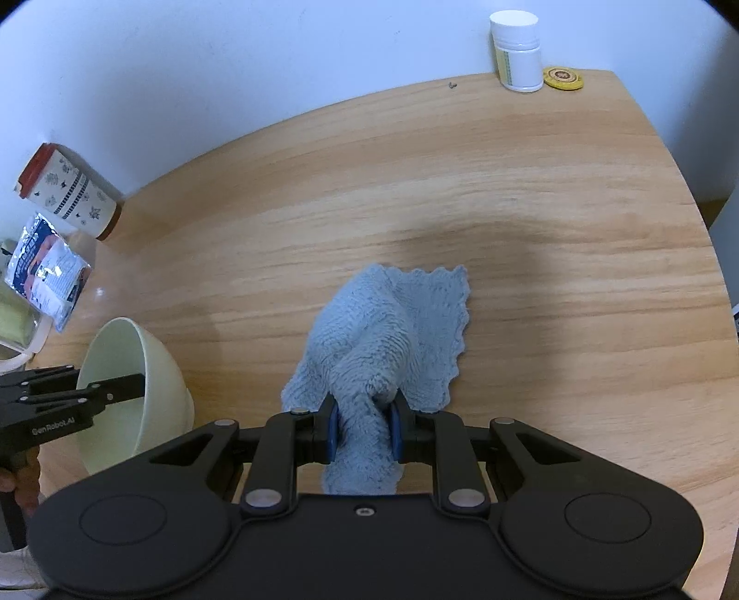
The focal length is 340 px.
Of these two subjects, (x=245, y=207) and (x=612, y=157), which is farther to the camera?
(x=245, y=207)

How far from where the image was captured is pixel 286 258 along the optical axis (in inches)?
10.76

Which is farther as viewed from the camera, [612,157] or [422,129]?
[422,129]

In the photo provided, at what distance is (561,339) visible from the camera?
0.547 ft

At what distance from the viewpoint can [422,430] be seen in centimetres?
9.8

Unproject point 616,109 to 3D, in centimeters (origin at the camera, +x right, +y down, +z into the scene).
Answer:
(22.2, -19.0, 20.0)

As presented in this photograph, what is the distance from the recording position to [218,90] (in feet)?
1.06

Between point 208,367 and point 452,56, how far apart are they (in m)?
0.38

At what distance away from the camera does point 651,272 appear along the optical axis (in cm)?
15.4

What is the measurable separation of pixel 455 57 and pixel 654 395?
1.127 feet

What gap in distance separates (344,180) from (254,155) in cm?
16.9

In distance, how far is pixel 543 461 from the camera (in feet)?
0.23

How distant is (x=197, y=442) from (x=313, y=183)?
0.27 metres

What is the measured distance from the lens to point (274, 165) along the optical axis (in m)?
0.34

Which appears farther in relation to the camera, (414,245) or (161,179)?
(161,179)

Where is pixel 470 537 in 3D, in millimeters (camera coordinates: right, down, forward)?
(17, 35, 46)

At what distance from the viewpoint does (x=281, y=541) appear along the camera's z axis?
0.05 metres

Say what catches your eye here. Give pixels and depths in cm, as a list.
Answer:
- bottle (517,51): 21.5 cm
- grey cloth (392,333): 13.8 cm
